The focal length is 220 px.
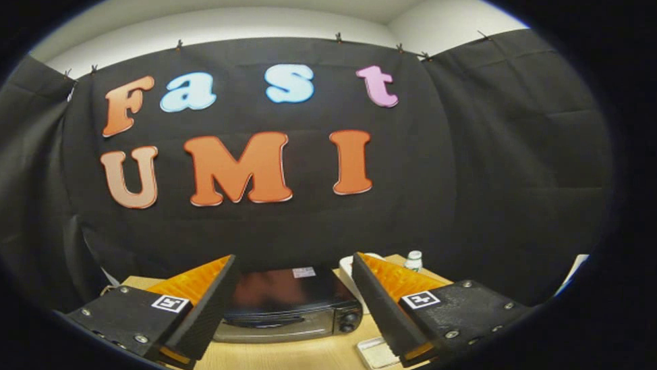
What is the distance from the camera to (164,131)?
25.34 inches

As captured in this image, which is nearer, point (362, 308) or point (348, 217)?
point (362, 308)

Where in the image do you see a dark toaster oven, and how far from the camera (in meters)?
[289,308], 0.371 meters

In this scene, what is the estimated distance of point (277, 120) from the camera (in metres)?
0.771

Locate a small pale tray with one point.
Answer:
[374,352]

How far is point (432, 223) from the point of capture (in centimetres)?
101.0

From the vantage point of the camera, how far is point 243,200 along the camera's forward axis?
75.0cm

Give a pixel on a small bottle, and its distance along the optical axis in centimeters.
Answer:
[414, 260], 57.3 centimeters

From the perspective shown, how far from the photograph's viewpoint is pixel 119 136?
57.3 centimetres

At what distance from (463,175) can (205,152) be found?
119.8 centimetres

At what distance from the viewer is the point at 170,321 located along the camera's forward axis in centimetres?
5.2

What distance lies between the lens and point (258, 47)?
0.733 m

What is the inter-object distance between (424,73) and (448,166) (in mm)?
589

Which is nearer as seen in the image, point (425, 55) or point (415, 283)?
point (415, 283)

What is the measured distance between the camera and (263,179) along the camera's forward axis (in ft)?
2.507

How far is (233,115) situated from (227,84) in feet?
0.510

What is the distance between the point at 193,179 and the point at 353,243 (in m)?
0.693

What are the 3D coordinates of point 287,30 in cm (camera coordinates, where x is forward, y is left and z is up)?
(130.4, 25.7, 139.7)

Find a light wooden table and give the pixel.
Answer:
(289, 358)

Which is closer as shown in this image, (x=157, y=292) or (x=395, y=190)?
(x=157, y=292)

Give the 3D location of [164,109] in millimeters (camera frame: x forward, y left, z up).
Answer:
(638, 623, 342)
